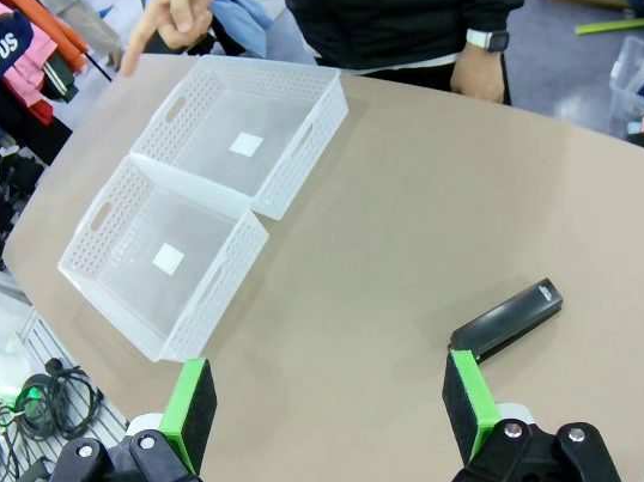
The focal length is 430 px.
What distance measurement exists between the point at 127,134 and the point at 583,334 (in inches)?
32.98

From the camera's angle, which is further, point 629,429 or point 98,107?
point 98,107

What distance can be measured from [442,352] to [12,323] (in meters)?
2.088

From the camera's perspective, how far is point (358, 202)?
52.7 centimetres

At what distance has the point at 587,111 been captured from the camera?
4.706 ft

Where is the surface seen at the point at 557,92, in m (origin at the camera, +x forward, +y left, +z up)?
(1.518, -0.955, 0.605)

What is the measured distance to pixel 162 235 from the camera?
2.059ft

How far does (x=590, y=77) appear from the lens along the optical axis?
4.882ft

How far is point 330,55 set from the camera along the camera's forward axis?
72.2 cm

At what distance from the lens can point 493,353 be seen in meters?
0.387

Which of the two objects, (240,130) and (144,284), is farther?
(240,130)

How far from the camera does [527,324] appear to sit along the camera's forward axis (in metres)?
0.360

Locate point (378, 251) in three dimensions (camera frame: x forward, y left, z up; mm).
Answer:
(490, -64, -12)

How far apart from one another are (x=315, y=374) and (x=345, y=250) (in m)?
0.147

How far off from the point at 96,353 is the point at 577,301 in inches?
25.30

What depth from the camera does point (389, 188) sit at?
1.705 feet

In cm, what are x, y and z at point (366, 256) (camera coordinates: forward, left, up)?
(49.3, -5.1, -1.8)

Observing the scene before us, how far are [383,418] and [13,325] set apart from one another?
2045mm

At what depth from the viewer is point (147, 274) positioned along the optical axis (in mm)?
608

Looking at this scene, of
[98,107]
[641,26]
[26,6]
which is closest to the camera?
[98,107]

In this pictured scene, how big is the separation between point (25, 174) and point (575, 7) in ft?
11.755

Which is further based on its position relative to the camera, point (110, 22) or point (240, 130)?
point (110, 22)

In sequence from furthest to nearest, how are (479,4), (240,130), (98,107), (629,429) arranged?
(98,107) → (240,130) → (479,4) → (629,429)
